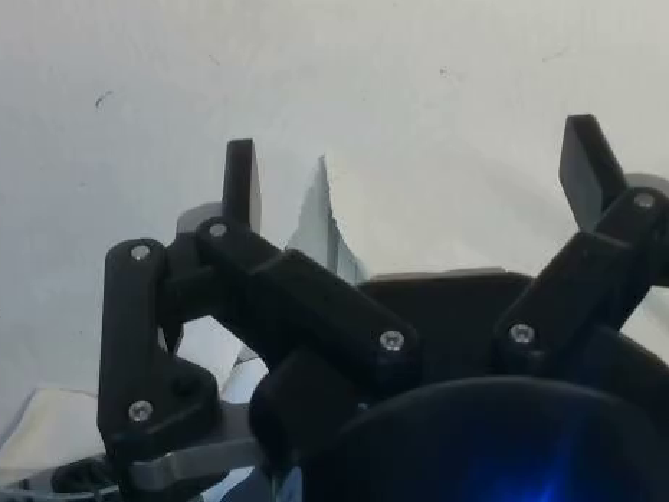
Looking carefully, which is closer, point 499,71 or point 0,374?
point 499,71

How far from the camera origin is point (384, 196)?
646 millimetres

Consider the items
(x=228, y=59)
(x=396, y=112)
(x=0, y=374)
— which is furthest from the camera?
(x=0, y=374)

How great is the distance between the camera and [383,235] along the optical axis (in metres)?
0.659

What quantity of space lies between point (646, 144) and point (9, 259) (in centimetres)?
47.4

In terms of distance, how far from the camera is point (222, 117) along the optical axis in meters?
0.592

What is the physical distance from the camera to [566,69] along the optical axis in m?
0.600

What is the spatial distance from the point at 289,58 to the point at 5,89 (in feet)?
0.607

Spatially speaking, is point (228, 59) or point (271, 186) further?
point (271, 186)

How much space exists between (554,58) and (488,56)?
1.77 inches

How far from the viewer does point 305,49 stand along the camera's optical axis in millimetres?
569

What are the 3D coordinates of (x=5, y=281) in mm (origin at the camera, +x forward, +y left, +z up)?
(659, 250, -23)

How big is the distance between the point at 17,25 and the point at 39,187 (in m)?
0.121

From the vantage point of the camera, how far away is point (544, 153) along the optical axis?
25.16 inches

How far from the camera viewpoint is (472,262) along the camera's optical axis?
2.271 feet

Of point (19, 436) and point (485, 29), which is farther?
point (19, 436)

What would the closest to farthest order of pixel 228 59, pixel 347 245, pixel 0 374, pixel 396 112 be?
pixel 228 59
pixel 396 112
pixel 347 245
pixel 0 374

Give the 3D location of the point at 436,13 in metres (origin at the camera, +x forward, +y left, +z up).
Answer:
(0.565, -0.065, 0.151)

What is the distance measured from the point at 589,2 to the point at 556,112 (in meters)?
0.079

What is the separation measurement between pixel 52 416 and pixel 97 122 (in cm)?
29.2

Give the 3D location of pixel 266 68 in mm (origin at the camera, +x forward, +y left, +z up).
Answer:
(574, 44, 120)

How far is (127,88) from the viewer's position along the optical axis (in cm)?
57.1

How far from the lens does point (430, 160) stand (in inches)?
24.92
